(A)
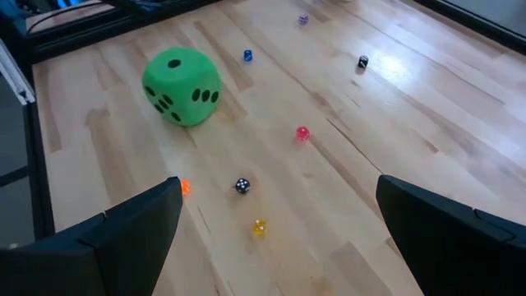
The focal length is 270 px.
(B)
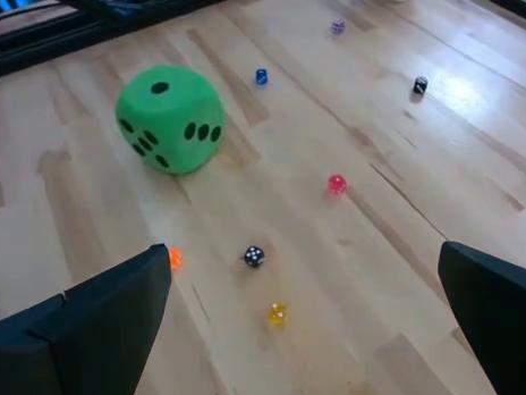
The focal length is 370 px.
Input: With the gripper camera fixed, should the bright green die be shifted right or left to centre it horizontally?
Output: right
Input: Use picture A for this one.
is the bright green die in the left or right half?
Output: left
